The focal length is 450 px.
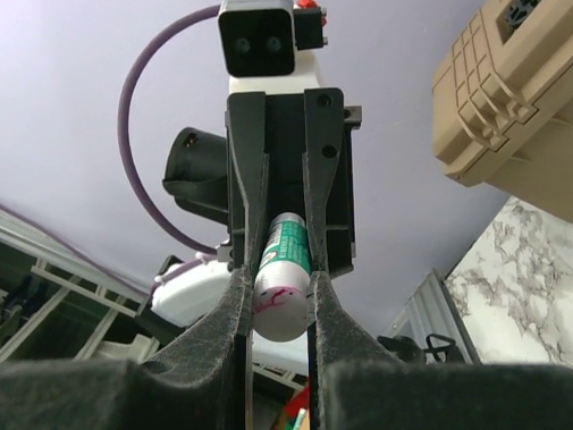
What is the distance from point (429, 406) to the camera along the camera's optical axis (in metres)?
0.031

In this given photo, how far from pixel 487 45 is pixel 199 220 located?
54.2cm

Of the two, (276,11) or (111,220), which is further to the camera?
(111,220)

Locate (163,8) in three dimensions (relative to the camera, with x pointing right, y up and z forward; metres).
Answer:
(-0.183, 0.309, 0.676)

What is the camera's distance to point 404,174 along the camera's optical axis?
757 millimetres

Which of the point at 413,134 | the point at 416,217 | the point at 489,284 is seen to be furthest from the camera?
the point at 416,217

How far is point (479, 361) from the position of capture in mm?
587

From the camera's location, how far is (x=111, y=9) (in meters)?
0.685

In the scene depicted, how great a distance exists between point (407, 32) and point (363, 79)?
0.312 feet

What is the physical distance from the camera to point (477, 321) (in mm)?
636

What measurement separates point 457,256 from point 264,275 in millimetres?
745

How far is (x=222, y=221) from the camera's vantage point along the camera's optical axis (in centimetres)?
37.4

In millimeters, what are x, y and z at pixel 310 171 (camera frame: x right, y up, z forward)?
(12, 21, 217)

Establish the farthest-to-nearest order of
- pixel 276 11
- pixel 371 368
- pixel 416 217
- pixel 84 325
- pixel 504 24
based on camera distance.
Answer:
pixel 84 325 > pixel 416 217 > pixel 504 24 > pixel 276 11 > pixel 371 368

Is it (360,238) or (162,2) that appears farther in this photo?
(360,238)

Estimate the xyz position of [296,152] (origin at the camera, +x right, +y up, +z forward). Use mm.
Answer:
(5, 32, 232)

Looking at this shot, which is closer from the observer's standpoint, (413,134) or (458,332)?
(458,332)

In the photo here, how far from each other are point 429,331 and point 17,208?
77.8cm

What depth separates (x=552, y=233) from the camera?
0.572 m

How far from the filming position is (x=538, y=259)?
22.55 inches

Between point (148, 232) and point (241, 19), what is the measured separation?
645 millimetres

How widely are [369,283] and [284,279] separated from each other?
744 millimetres

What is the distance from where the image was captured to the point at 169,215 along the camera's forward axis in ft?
2.684
